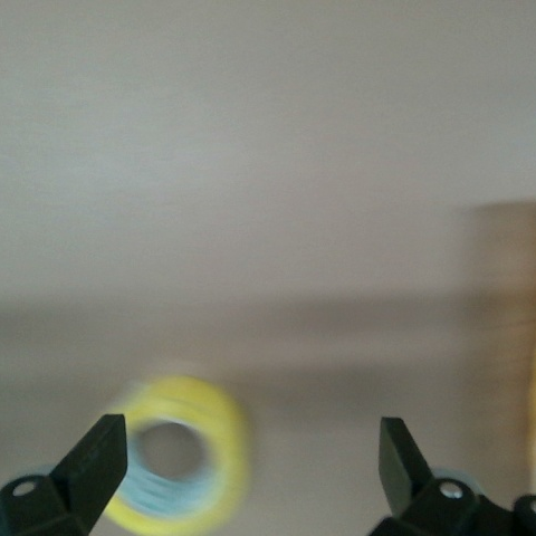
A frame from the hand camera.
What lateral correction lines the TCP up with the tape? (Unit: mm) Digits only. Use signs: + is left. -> 93
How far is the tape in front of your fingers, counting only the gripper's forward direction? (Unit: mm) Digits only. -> 162
